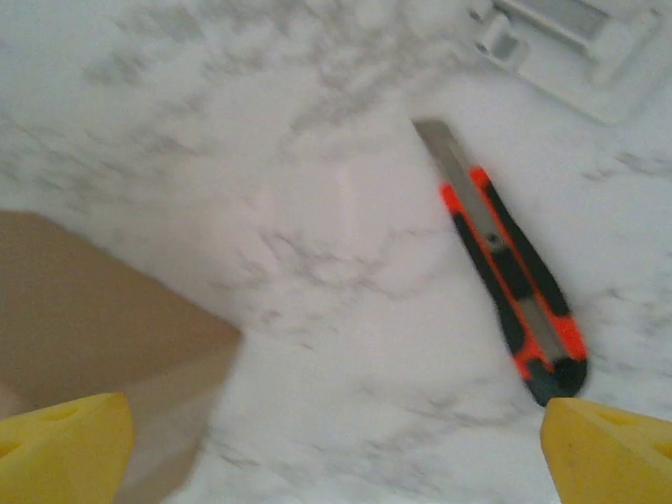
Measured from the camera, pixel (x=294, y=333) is 29.5 centimetres away.
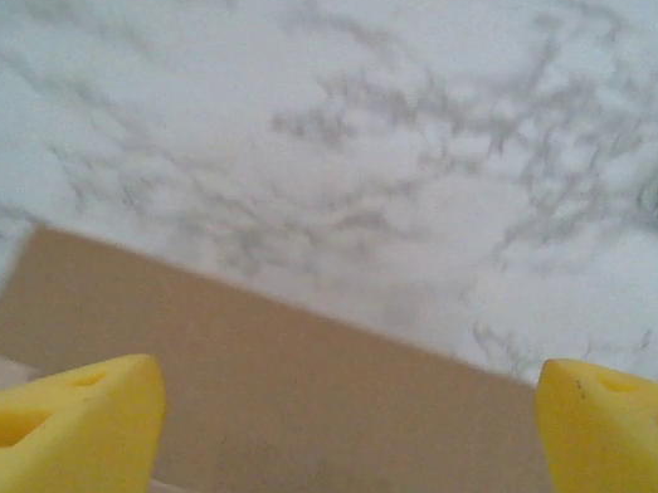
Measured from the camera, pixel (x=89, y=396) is 7.6 centimetres away.
